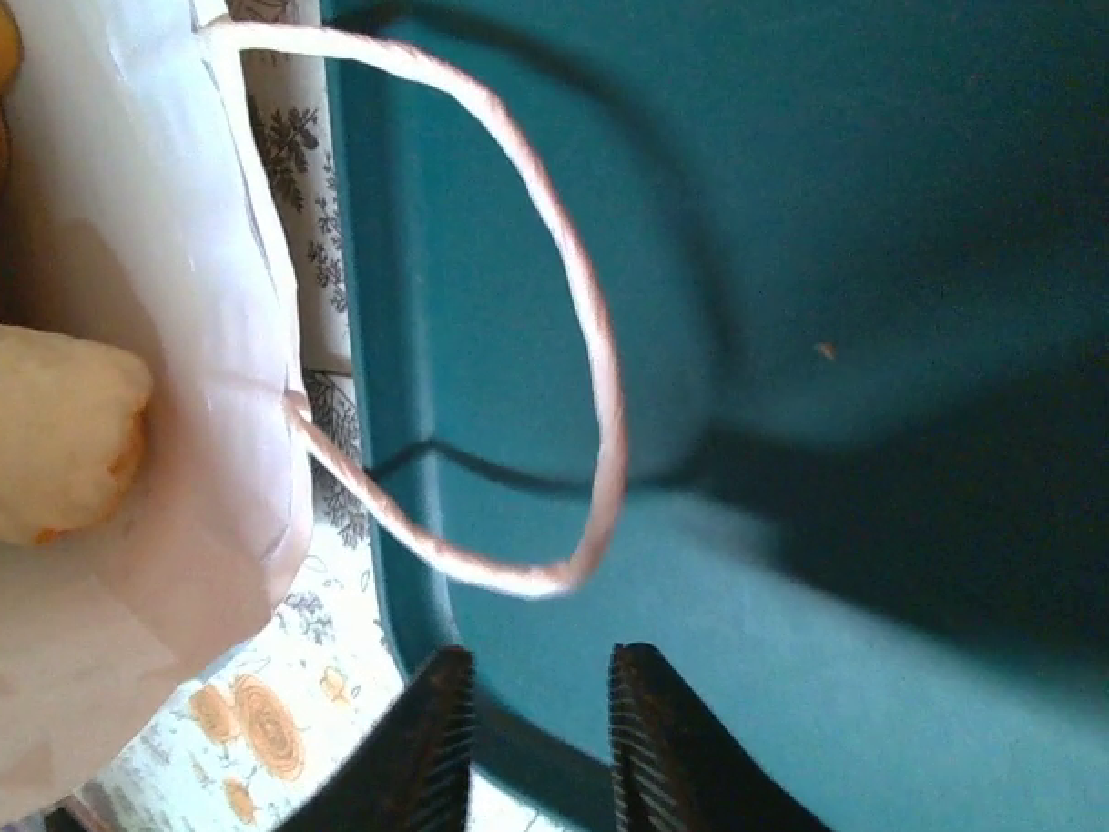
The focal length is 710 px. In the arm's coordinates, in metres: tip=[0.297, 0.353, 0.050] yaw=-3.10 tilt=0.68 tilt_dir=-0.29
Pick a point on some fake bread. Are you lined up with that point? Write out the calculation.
Fake bread: at (35, 437)
Where the gripper would land, going straight down: (662, 588)
Offset right in the picture ≈ -0.129 m
Offset up in the picture ≈ 0.019 m
Picture right, in the arm's axes = (cos(yaw), sin(yaw)) = (cos(-3.10), sin(-3.10)) = (-0.999, -0.042)
Picture up, in the arm's axes = (-sin(yaw), cos(yaw)) = (0.042, -0.999)
Move = offset right × picture right + offset up × picture up = -0.129 × (-0.999, -0.042) + 0.019 × (0.042, -0.999) = (0.130, -0.014) m
New position = tip + move = (0.297, 0.353) + (0.130, -0.014) = (0.427, 0.339) m
Distance to move = √(0.130² + (-0.014)²) = 0.131 m
Lined up (within 0.02 m)? 0.131 ≥ 0.02, so no
